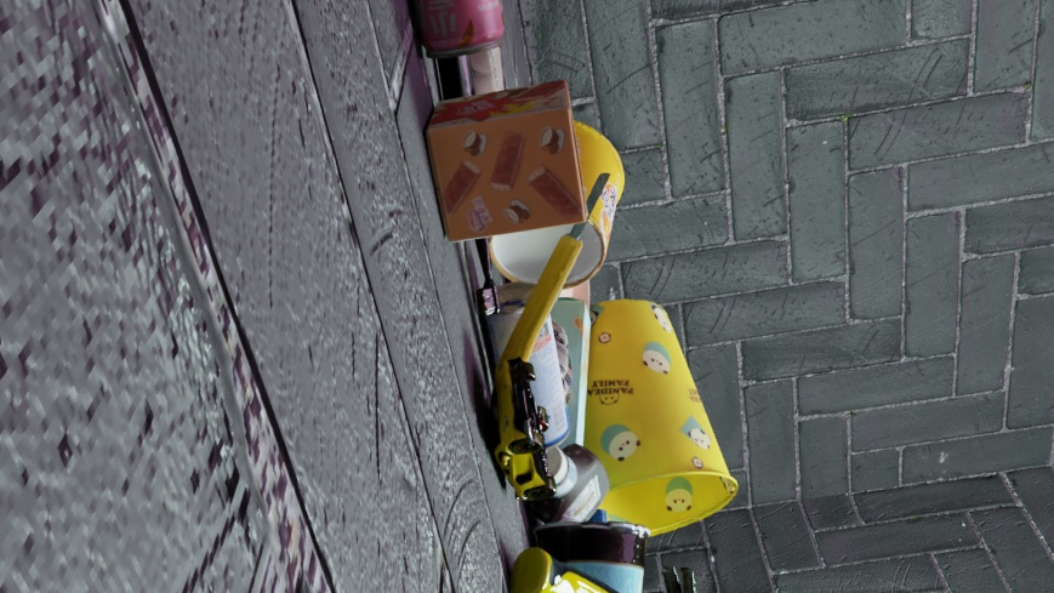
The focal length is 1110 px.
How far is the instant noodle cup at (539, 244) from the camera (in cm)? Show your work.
Edge pixels: (609, 140), (507, 280)
True size parallel to the image plane ≈ 16.2 cm
Size in the image = √((609 − 507)² + (280 − 140)²) = 173 px
Distance = focal length × true size ÷ size in the image = 1110 × 16.2 ÷ 173 = 103.9 cm
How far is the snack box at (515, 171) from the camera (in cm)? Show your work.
Edge pixels: (431, 173), (577, 149)
True size parallel to the image plane ≈ 10.0 cm
Size in the image = √((577 − 431)² + (173 − 149)²) = 148 px
Distance = focal length × true size ÷ size in the image = 1110 × 10.0 ÷ 148 = 75.0 cm
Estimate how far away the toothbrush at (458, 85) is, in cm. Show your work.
Edge pixels: (464, 55), (494, 287)
True size parallel to the image plane ≈ 17.6 cm
Size in the image = √((494 − 464)² + (287 − 55)²) = 234 px
Distance = focal length × true size ÷ size in the image = 1110 × 17.6 ÷ 234 = 83.5 cm
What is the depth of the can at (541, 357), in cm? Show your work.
Edge pixels: (515, 283), (556, 445)
True size parallel to the image plane ≈ 13.7 cm
Size in the image = √((556 − 515)² + (445 − 283)²) = 167 px
Distance = focal length × true size ÷ size in the image = 1110 × 13.7 ÷ 167 = 91.1 cm
